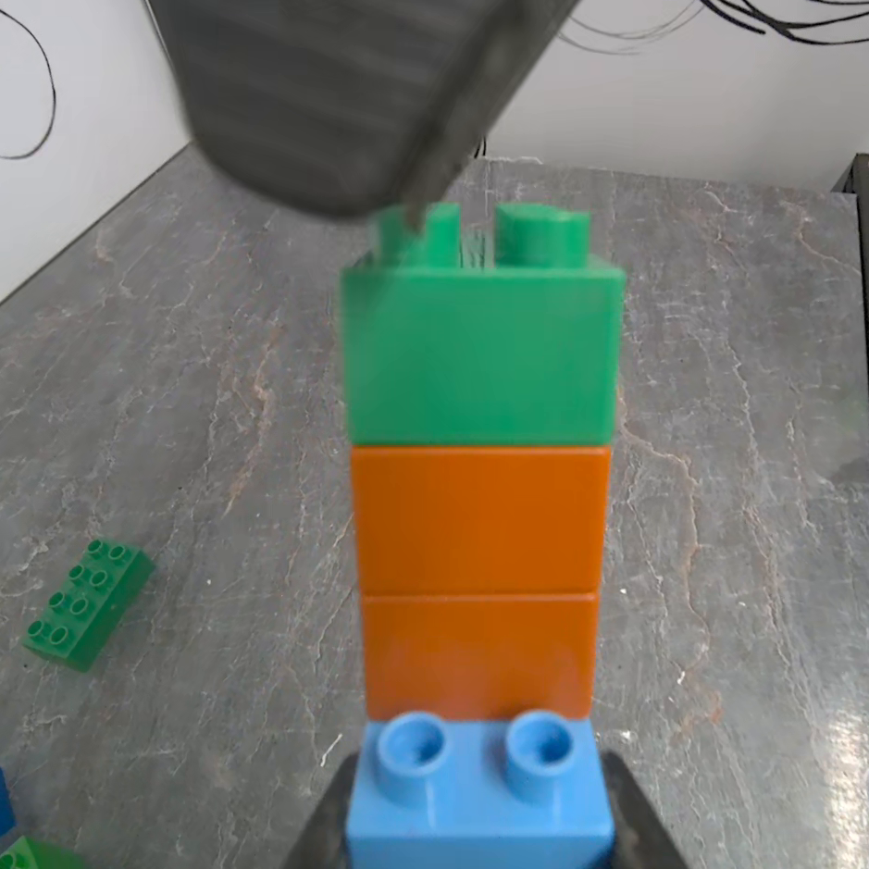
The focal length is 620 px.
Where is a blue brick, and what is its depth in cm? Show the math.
Location: (481, 825)
Edges: (346, 831), (613, 830)
Size in pixels = sqrt((613 - 346)**2 + (831 - 830)**2) = 267 px
Physical size ~ 3.2 cm
Distance from the camera = focal length * physical size / size in pixels = 620 * 3.2 / 267 = 7.4 cm
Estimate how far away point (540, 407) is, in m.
0.07
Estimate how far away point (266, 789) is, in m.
0.29
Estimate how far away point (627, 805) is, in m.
0.08
